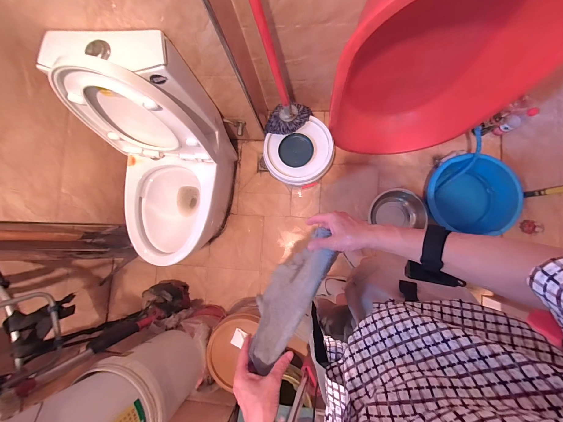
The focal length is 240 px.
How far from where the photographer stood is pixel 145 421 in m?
0.659

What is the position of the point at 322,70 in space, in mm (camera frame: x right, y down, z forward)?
(183, -626, 1071)

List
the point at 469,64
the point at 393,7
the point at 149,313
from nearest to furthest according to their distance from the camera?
the point at 393,7 → the point at 469,64 → the point at 149,313

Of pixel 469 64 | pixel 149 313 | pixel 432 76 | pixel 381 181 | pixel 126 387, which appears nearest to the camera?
pixel 126 387

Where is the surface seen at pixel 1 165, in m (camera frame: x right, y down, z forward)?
(-0.790, -0.129, 0.679)

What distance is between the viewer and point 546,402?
22.7 centimetres

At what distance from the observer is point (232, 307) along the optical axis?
1.347 metres

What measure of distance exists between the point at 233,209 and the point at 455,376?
1.250 meters

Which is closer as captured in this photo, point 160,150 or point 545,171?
point 160,150

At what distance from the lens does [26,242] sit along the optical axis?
38.13 inches

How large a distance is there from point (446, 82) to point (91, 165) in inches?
58.87

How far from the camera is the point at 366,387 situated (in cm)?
31.2

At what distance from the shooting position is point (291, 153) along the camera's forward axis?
3.427 ft

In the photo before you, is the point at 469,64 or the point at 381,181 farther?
the point at 381,181

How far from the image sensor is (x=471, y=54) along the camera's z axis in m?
0.879

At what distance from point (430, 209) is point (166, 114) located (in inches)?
48.57

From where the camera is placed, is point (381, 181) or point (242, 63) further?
point (381, 181)

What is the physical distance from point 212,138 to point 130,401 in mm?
882

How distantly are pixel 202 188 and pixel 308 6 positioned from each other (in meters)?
0.730

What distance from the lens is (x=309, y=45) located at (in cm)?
92.3

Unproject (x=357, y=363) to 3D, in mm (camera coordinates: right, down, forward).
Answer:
(106, 214, 336)

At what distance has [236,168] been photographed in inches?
56.59

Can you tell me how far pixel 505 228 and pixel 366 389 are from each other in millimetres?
1327
